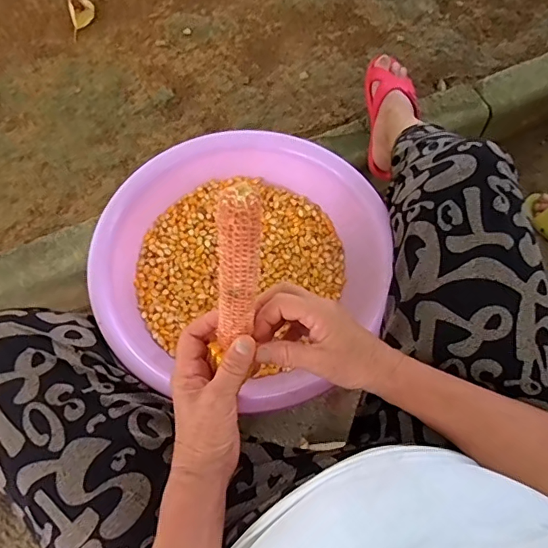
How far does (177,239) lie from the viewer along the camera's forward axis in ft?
1.960

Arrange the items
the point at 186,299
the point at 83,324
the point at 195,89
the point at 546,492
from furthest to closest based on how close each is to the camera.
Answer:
the point at 195,89 > the point at 186,299 > the point at 83,324 > the point at 546,492

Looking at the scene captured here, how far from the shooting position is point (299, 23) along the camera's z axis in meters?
1.020

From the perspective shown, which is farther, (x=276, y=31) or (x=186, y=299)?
(x=276, y=31)

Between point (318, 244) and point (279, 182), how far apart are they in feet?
0.313

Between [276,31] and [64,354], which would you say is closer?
[64,354]

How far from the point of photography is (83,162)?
92.9 cm

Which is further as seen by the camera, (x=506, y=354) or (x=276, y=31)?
(x=276, y=31)

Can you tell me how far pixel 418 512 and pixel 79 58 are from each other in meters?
1.058

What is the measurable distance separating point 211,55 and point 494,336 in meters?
0.851

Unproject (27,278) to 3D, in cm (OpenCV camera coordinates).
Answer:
(-41.2, 0.8, 80.8)

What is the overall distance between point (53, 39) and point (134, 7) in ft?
0.616

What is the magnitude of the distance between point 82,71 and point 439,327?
918mm

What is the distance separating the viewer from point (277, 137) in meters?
0.594

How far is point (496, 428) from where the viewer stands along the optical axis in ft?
1.228

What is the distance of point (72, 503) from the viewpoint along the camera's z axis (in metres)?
0.388

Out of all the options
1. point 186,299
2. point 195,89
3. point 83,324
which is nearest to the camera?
point 83,324

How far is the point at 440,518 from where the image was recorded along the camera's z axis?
11.89 inches

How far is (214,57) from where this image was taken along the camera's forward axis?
101.2 cm

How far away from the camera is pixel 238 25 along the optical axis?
3.389 feet

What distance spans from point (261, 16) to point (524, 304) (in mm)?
877

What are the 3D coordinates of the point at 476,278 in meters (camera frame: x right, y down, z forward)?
(0.181, 0.004, 0.429)

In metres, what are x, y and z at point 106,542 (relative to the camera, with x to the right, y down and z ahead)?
(-0.131, 0.211, 0.379)
